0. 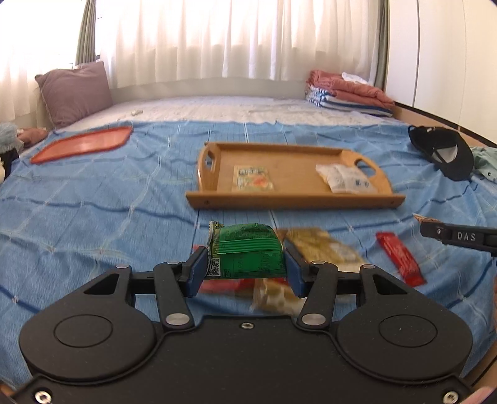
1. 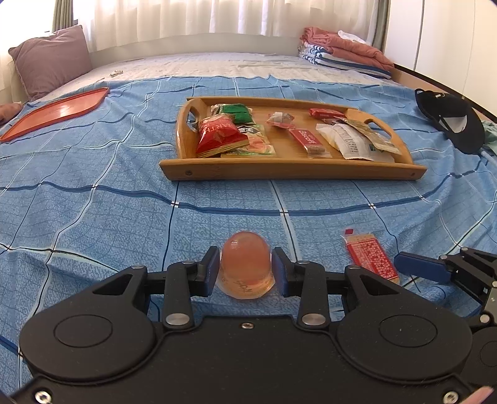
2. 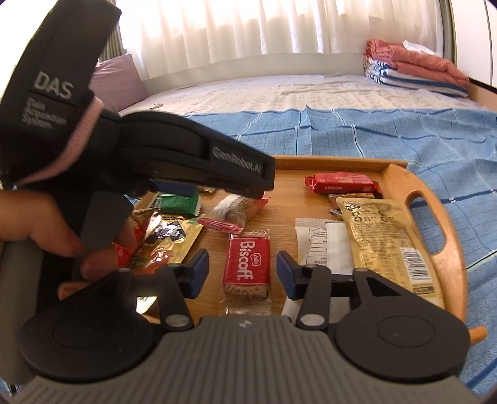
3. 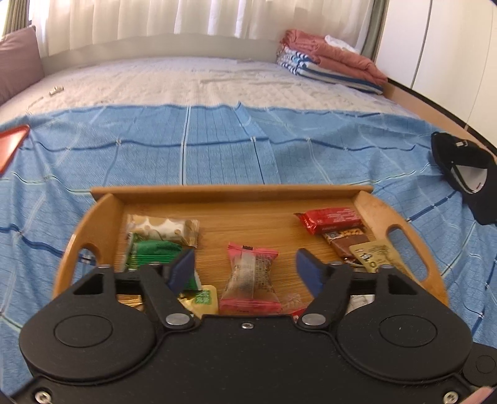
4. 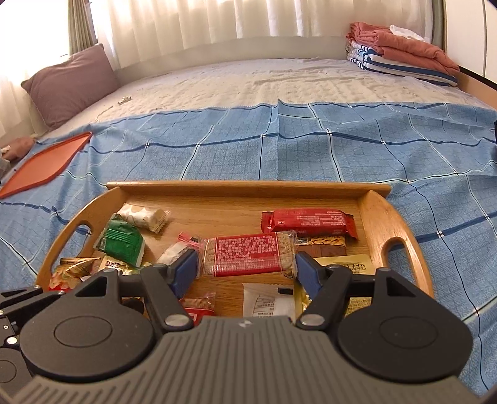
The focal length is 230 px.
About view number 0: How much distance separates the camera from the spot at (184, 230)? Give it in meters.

That's 0.287 meters.

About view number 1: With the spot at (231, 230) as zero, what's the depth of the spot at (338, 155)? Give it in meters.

The gap is 0.109 meters.

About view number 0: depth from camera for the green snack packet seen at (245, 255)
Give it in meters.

I'd say 0.140 meters.

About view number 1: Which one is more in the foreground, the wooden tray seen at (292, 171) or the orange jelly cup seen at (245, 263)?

It's the orange jelly cup.

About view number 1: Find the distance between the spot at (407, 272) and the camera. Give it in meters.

That's 0.161 meters.

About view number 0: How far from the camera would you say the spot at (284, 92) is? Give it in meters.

The depth is 1.619 meters.

